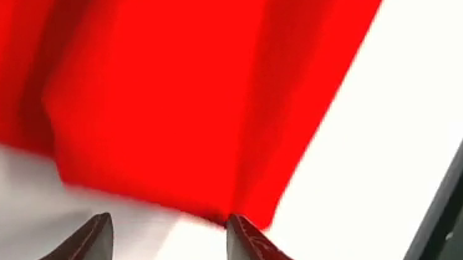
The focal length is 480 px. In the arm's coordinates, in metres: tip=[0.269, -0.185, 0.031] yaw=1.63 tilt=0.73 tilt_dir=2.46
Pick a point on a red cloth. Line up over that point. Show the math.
Red cloth: pixel (149, 25)
Where the gripper would land: (145, 210)
Error right in the picture ≈ -0.002 m
Error up in the picture ≈ 0.060 m
Picture right, in the arm's axes = (cos(yaw), sin(yaw)) = (cos(1.63), sin(1.63)) = (-0.059, 0.998)
Picture up, in the arm's axes = (-sin(yaw), cos(yaw)) = (-0.998, -0.059)
Move = error right × picture right + error up × picture up = -0.002 × (-0.059, 0.998) + 0.060 × (-0.998, -0.059) = (-0.060, -0.006) m
Goal = tip + move = (0.269, -0.185) + (-0.060, -0.006) = (0.209, -0.191) m
Length of the move = √((-0.060)² + (-0.006)²) = 0.060 m
Lined up before the move (within 0.02 m)? 0.060 ≥ 0.02, so no
